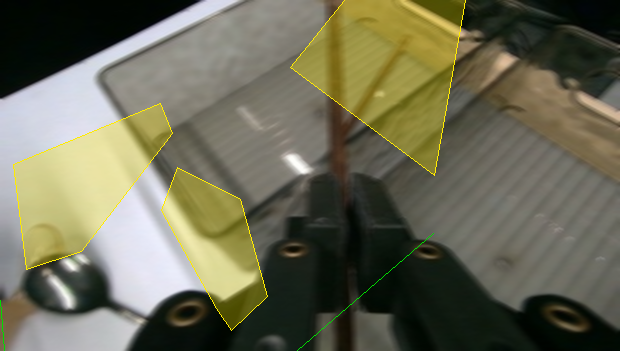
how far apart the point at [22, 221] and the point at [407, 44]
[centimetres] Straight line: 36.5 cm.
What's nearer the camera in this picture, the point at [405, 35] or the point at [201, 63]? The point at [201, 63] is closer to the camera.
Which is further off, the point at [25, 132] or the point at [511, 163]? The point at [25, 132] is deeper.
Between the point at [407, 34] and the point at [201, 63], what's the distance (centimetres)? Estimated: 19.9 cm.
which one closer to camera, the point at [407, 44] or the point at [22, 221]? It looks like the point at [22, 221] is nearer.
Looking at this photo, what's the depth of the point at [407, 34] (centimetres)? It's roughly 31.3 cm from the lens.
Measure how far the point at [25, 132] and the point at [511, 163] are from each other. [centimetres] approx 42.0 cm
